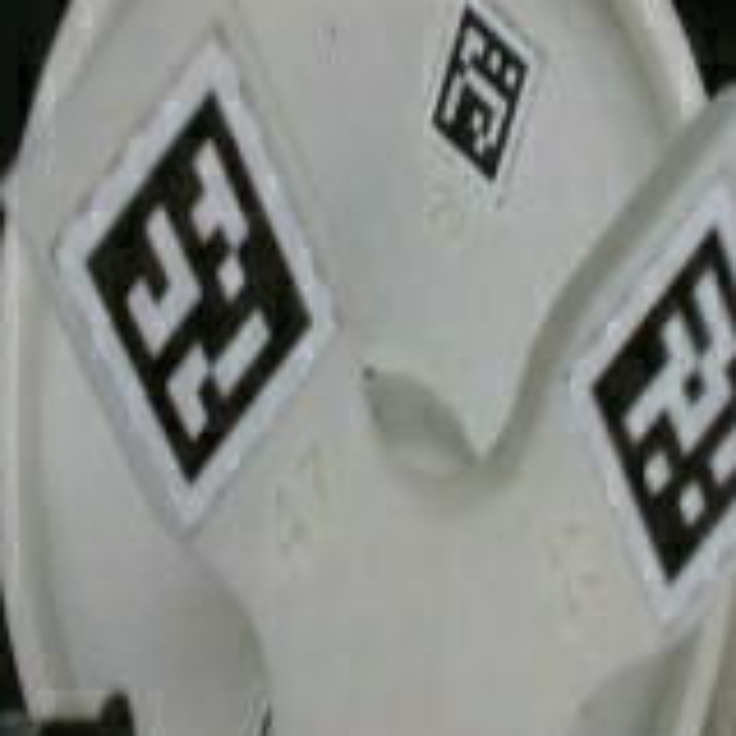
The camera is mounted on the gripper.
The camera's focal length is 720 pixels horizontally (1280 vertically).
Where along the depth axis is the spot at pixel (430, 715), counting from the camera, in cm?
Around 9.7 centimetres.
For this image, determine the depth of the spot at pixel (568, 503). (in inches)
Around 3.8 inches.
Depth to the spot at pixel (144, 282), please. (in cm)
Around 8.9 centimetres.
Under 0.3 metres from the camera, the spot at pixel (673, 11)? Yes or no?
Yes.
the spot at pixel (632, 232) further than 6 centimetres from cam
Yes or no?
Yes.
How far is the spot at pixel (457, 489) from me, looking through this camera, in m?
Around 0.096 metres.
